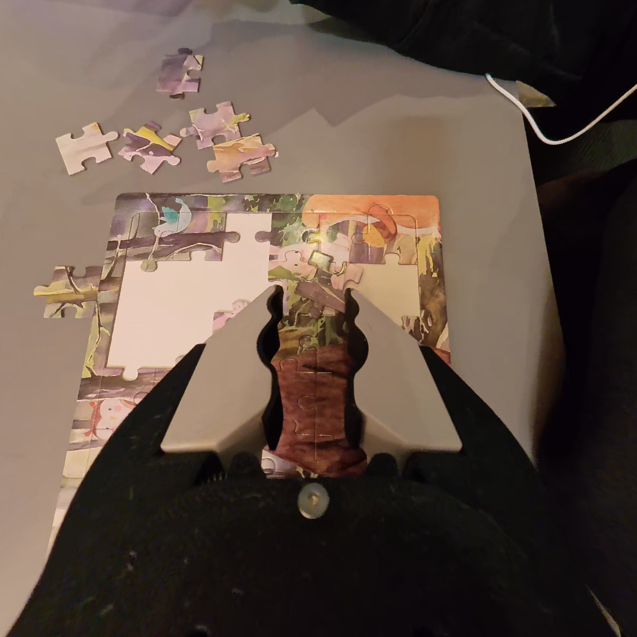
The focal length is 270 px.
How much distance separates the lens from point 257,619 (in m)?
0.038

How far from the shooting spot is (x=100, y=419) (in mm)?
153

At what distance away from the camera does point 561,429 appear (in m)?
0.143

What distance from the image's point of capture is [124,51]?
0.683 feet

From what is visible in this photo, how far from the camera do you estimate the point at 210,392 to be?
7.7 cm

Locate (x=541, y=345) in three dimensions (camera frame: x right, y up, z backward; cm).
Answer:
(13.2, -1.6, -15.8)

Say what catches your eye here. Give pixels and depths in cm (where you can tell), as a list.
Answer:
- white cable (554, 142)
- partly built puzzle board (172, 310): 16.6 cm
- dark sleeve (482, 27): 17.6 cm

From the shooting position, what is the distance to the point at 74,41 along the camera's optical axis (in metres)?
0.211

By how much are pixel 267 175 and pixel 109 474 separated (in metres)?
0.183

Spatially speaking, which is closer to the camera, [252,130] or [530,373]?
[530,373]

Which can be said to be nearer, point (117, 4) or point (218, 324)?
point (218, 324)

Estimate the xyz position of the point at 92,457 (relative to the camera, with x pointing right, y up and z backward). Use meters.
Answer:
(-0.126, -0.077, -0.149)

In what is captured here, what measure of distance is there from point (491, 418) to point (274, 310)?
88 millimetres

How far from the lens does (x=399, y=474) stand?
2.61 inches

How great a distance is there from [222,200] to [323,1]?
141 mm

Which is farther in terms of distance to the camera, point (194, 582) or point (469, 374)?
point (469, 374)

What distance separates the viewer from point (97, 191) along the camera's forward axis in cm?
18.4

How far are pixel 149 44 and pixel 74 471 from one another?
0.306 meters
